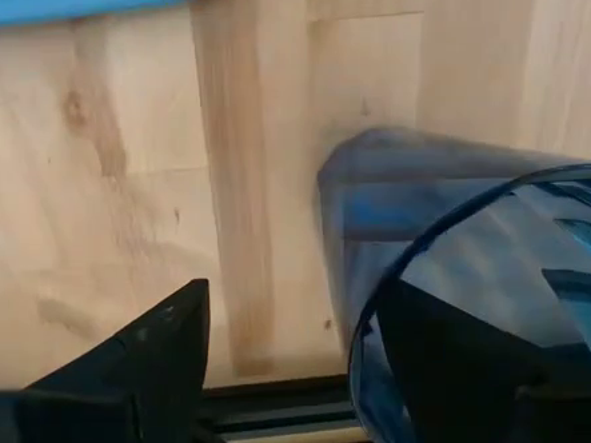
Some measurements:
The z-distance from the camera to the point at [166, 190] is 18 cm.
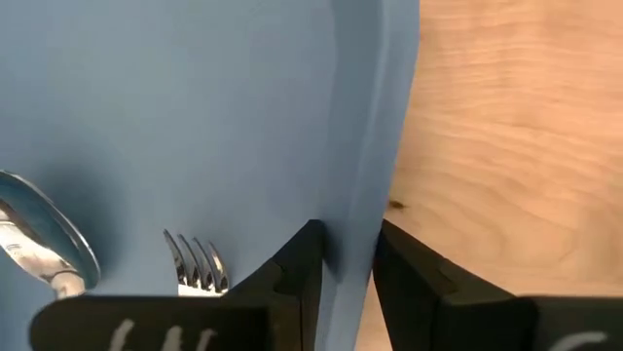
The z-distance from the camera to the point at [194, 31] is 10 cm.
